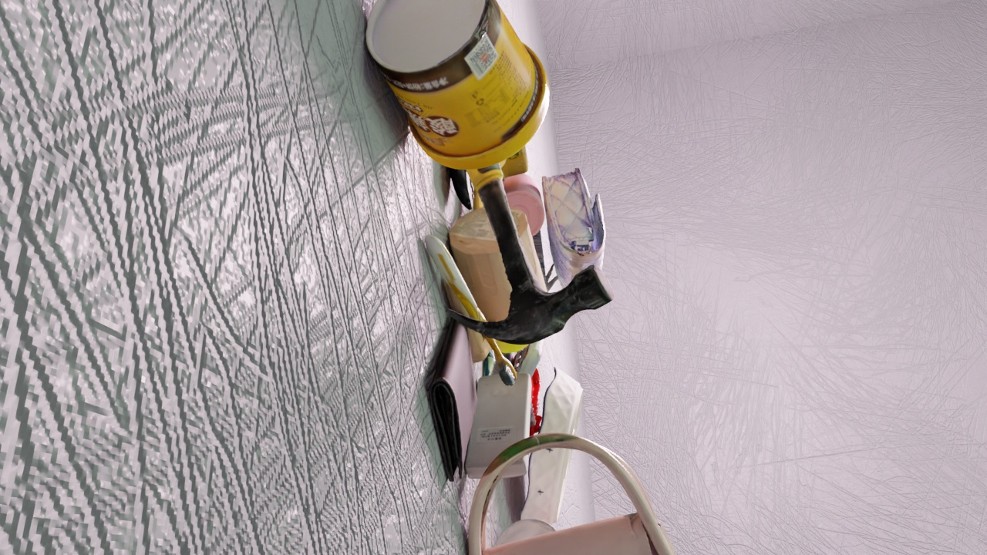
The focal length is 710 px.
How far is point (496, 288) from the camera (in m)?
0.653
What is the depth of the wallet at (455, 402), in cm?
60.5
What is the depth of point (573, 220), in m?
0.967
